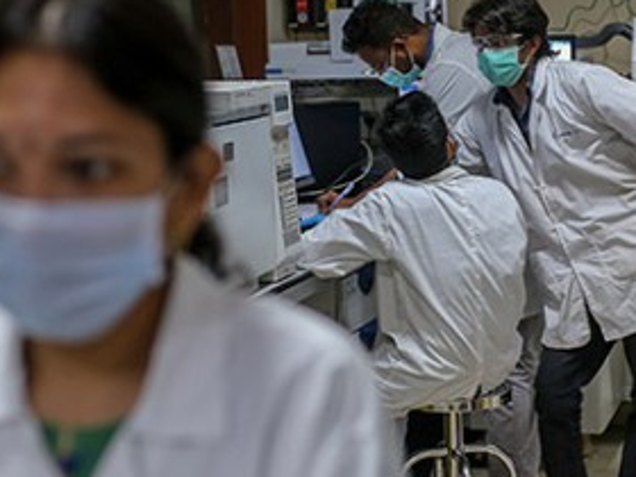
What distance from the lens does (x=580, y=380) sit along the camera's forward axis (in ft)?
12.6

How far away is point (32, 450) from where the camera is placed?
1124 mm

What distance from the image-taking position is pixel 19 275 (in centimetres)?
108

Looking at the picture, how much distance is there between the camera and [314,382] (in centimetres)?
109

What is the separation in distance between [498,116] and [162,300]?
9.28ft

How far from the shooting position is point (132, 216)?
3.54 ft

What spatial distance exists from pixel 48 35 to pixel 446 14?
13.4ft

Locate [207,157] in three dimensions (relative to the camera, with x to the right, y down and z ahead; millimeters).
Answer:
(-81, -60, 1169)

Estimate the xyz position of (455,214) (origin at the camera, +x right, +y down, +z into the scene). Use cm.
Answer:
(31, -5, 342)

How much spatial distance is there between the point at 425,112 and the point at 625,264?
0.69 metres

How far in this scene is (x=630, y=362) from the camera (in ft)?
12.7

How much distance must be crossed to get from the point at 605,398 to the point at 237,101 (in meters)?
2.15

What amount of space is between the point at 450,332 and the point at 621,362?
1.54m

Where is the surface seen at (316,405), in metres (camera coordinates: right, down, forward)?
(0.00, 0.12, 1.08)

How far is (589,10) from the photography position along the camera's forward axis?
509 centimetres

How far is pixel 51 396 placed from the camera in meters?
1.17

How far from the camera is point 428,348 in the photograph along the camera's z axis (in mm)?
3436

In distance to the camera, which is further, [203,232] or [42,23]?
[203,232]

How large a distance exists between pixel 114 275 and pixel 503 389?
2720mm
